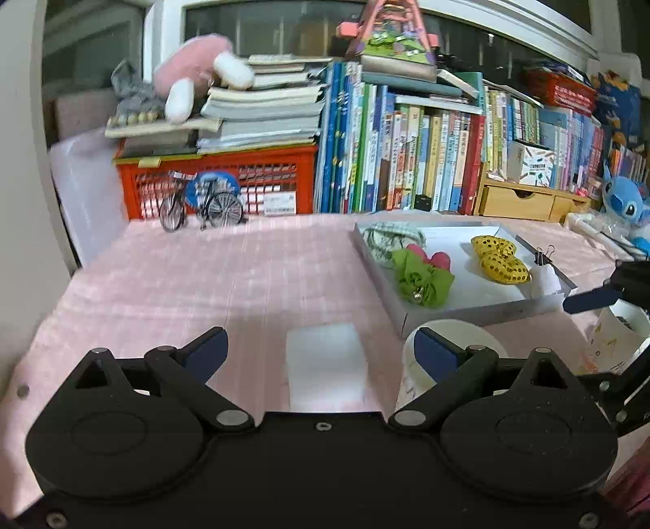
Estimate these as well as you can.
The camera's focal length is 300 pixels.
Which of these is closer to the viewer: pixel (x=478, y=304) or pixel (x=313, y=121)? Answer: Pixel (x=478, y=304)
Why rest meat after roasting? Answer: Resting helps the meat keep its juices when it is cut.
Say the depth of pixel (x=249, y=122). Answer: 18.3 in
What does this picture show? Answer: A black robotic gripper faces a table covered with a pink cloth, where a shallow tray holds colourful fabric items in front of a row of books.
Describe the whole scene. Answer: A pink-covered table holds a shallow tray with green and yellow fabric items, and a small model bicycle stands near a red-orange basket. Behind them are a long row of books, stacked papers and a few toys by a window. Black gripper parts fill the bottom of the view.
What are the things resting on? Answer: A table with a pink cloth.
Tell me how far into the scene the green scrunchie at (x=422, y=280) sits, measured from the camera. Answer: 12.7 in
